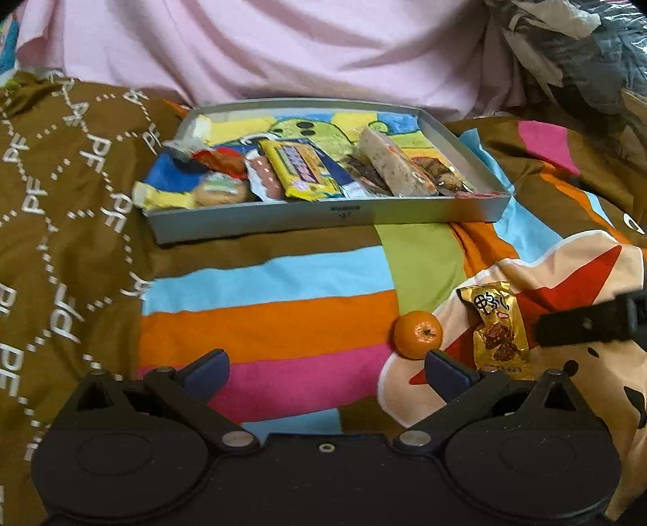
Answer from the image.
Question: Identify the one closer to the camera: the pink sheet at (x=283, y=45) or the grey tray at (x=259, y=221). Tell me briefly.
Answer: The nearer one is the grey tray.

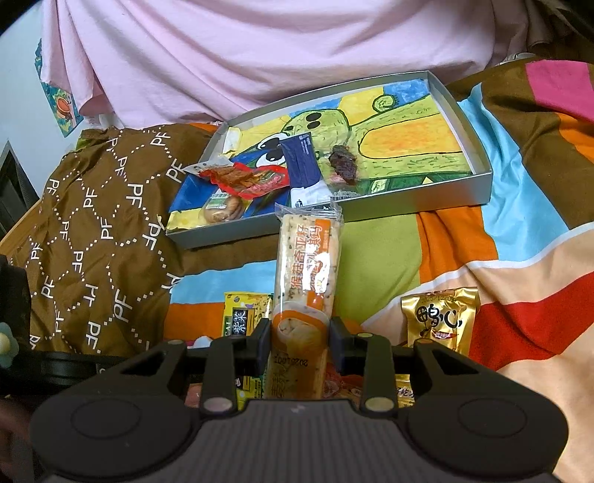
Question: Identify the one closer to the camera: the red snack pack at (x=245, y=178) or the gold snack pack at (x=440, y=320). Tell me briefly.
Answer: The nearer one is the gold snack pack.

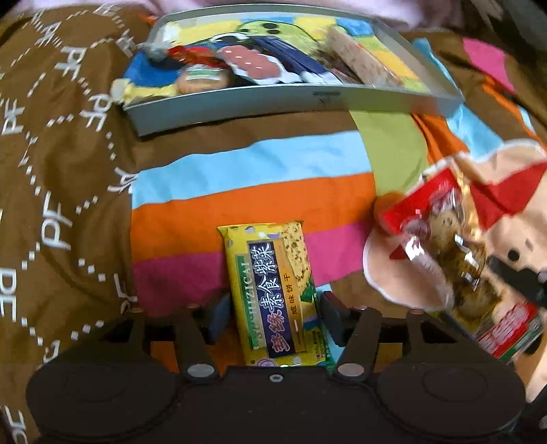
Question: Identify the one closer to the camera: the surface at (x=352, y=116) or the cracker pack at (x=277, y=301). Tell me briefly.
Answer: The nearer one is the cracker pack at (x=277, y=301).

